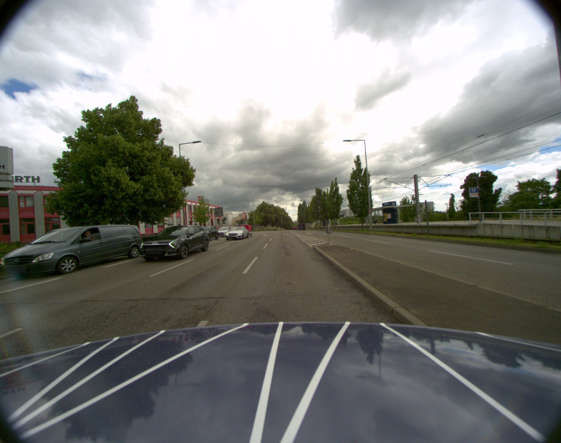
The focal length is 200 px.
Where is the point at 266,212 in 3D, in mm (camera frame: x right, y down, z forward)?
(-5704, -4097, 75292)

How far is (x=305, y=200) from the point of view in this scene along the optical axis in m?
76.4

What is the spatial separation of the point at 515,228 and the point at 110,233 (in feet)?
83.4

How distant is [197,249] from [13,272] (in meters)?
6.08

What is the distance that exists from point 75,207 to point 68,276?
8095mm

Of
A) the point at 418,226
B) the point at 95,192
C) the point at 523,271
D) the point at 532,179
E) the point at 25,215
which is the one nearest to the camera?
the point at 523,271

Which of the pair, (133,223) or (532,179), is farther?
(532,179)

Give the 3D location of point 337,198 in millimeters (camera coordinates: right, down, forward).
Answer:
(10236, -4735, 36310)

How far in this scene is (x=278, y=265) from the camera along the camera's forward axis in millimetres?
7875

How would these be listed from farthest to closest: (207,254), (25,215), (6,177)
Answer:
1. (25,215)
2. (6,177)
3. (207,254)

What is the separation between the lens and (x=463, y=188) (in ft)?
138

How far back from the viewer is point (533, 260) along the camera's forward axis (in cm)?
711

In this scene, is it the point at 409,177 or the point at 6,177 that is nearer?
the point at 6,177

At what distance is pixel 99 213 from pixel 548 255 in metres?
23.3

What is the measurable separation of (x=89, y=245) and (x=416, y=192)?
31657 mm

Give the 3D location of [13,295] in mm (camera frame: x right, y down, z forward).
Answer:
(-7205, 1936, 5301)

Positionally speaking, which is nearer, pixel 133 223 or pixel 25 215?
pixel 133 223

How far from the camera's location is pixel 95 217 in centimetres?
1326

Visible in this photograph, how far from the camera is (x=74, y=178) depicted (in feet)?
47.4

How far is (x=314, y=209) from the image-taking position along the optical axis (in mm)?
48225

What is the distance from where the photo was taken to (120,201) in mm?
13017

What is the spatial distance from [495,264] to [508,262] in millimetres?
788

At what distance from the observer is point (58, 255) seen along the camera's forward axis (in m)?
7.14
